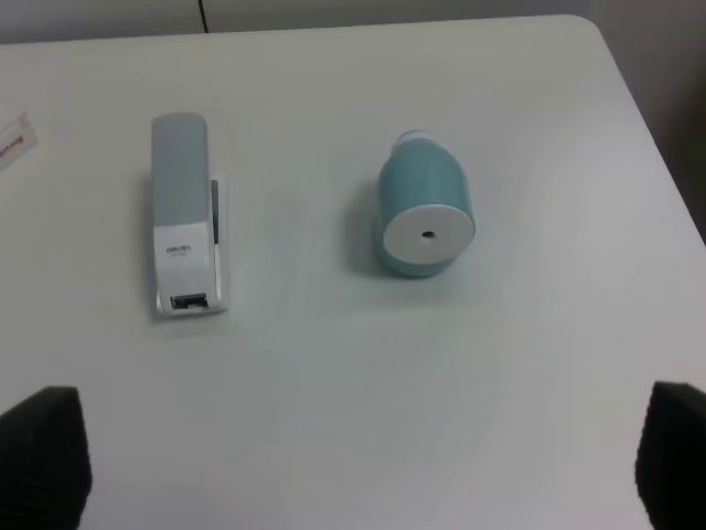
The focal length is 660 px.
> Can you tell how far the surface at (677,92) is from the camera (centimeters)? Digits only.
87.3
> Given 100 cm, is the surface at (160,423) nearer the camera than that? (Y/N)
Y
> How far back from the lens is the surface at (44,64) (centimeters)? Digits only.
63.8
> How far away from the viewer does the surface at (289,319) sit (centimeters)? Digits only.
46.0
> Compute the norm of the vector from the surface at (160,423) to the surface at (289,319). Measure in centimeters. Digits only.
10.7
> How far is the surface at (425,137) from where the picture was taken (centimeters)? Digits only.
45.8
> What is the direct line distance between the surface at (425,137) and the surface at (44,64) (centimeters)? Digits only.
40.0
